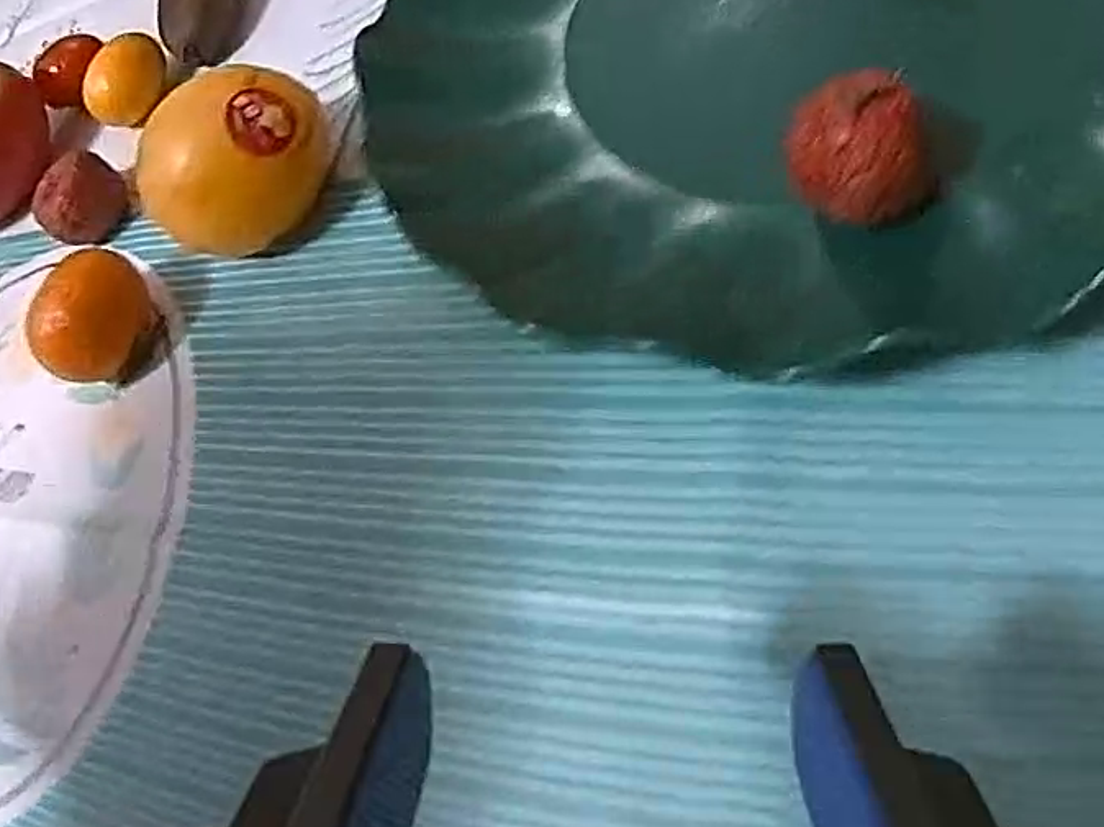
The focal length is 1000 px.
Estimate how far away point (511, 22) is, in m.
0.264
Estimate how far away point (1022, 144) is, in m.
0.196
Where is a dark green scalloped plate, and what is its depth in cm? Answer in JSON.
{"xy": [592, 53], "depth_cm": 25.3}
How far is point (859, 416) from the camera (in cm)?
19.1
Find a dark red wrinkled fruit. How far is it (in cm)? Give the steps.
Location: (855, 135)
Edges: (840, 75), (871, 225)
Apparent size = sqrt((871 - 840)^2 + (225 - 75)^2) = 153 px
Real size: about 3.0 cm
Depth = focal length * real size / apparent size = 1000 * 3.0 / 153 = 19.6 cm
